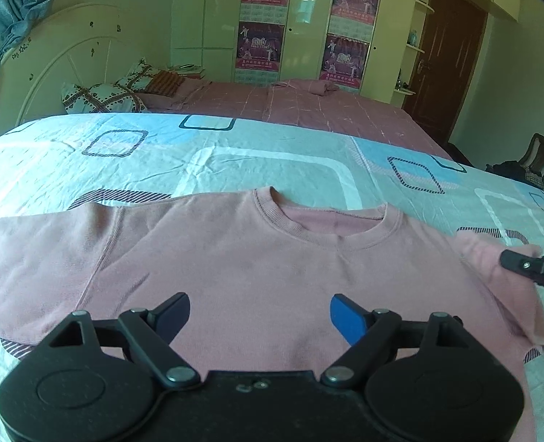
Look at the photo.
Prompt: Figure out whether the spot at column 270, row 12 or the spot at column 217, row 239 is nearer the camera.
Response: The spot at column 217, row 239

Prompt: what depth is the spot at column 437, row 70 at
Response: ~2.32 m

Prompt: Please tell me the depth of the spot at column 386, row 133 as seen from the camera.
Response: ~1.22 m

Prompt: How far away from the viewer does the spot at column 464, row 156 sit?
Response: ~2.65 m

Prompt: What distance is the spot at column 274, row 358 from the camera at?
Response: ~0.19 m

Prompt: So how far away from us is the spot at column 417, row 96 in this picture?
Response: ~2.57 m

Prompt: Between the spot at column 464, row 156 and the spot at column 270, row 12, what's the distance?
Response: ~2.71 m

